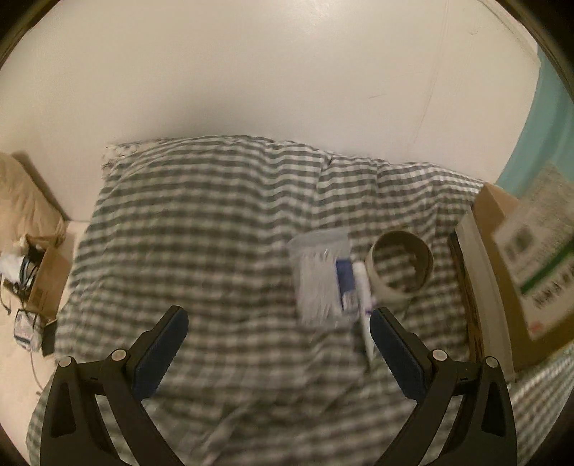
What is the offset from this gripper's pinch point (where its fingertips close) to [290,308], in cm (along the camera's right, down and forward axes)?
(1.1, 3.0, 8.6)

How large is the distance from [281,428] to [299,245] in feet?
0.525

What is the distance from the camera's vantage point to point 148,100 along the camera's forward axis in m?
0.247

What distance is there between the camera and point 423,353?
64mm

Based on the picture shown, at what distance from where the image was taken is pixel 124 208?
21.0cm

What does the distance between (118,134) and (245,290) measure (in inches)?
14.04

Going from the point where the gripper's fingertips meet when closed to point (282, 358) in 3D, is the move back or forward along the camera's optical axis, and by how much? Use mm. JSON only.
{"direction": "forward", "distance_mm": 42}

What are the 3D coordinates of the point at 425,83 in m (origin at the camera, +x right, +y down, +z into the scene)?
(0.233, -0.257, 0.222)

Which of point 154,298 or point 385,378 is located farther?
point 154,298

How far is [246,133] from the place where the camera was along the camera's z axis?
1.032 ft

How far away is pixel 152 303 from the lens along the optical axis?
19.8 cm

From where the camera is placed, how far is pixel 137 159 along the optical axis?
250 mm

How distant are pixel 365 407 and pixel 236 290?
0.166 meters

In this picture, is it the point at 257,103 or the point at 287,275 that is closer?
the point at 287,275

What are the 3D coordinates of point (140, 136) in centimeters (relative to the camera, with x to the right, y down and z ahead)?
(-23.9, -18.6, 29.3)

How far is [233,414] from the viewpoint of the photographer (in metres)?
0.120

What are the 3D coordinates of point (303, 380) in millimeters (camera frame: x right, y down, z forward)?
(19, 108, 151)

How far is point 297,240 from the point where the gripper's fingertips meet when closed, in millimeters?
82

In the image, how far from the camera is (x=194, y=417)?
124 millimetres

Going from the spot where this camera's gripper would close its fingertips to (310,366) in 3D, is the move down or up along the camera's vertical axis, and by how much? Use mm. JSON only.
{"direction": "down", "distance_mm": 65}

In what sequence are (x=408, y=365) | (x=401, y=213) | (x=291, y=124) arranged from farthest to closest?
1. (x=291, y=124)
2. (x=401, y=213)
3. (x=408, y=365)

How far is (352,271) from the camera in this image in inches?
7.58

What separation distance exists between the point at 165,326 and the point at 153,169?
216mm

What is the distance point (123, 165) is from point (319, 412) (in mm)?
386

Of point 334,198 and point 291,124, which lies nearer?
point 334,198

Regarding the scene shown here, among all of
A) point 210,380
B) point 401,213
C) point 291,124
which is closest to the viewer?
point 210,380

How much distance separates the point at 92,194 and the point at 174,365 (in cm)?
46.4
